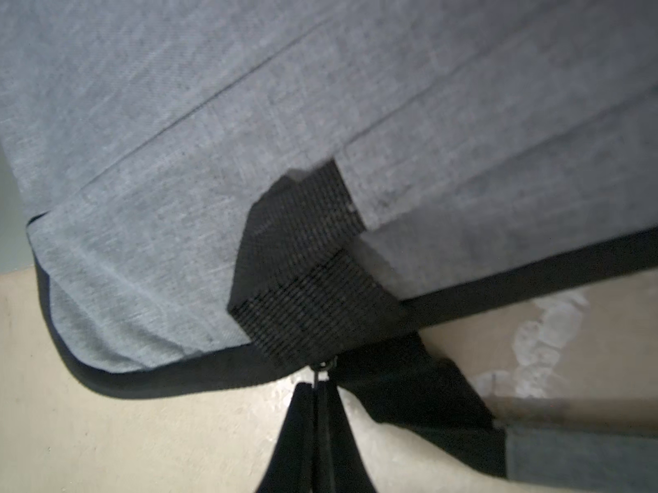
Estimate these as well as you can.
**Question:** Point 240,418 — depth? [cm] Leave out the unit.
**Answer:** 12.9

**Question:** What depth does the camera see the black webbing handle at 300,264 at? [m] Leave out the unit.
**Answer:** 0.078

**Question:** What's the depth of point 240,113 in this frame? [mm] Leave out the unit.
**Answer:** 78

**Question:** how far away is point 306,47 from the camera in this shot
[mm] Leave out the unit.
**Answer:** 72

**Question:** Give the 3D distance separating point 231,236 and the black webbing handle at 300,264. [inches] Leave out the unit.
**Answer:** 1.1

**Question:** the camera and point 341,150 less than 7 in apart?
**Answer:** Yes

